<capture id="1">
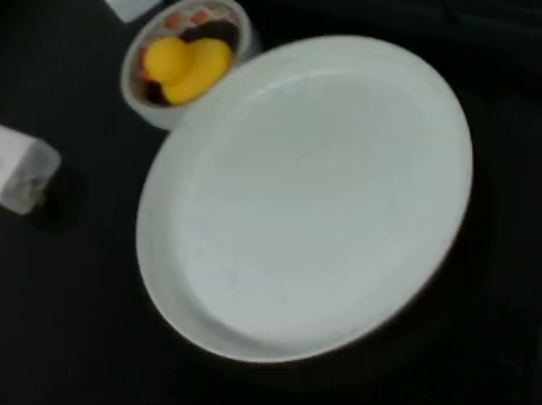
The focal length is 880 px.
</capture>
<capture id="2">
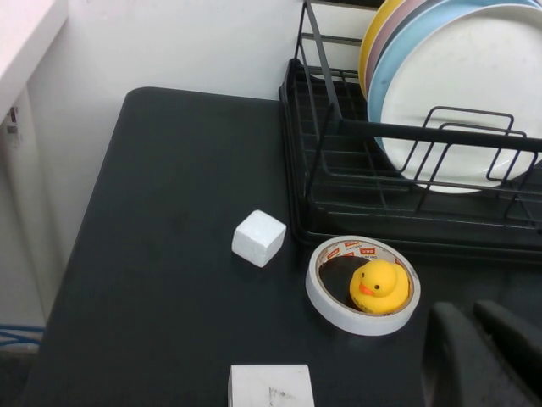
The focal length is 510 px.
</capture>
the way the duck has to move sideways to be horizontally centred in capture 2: left.
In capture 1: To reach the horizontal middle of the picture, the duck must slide right.
